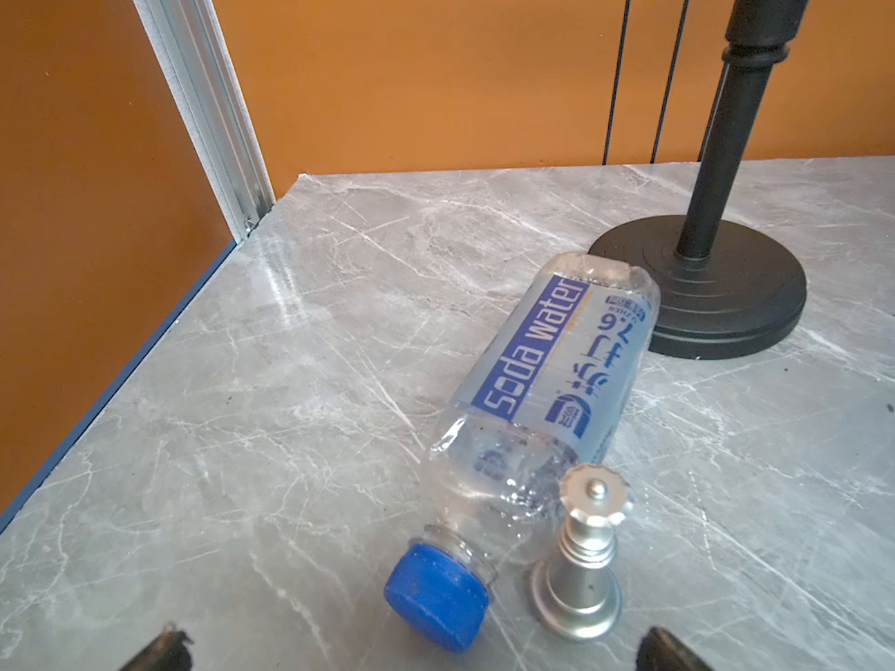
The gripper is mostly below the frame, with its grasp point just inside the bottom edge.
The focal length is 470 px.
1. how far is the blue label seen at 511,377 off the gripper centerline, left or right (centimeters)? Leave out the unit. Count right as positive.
3.8
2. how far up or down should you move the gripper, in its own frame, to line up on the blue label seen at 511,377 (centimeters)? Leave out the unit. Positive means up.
1.5
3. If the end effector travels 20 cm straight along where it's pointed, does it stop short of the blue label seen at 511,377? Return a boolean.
False
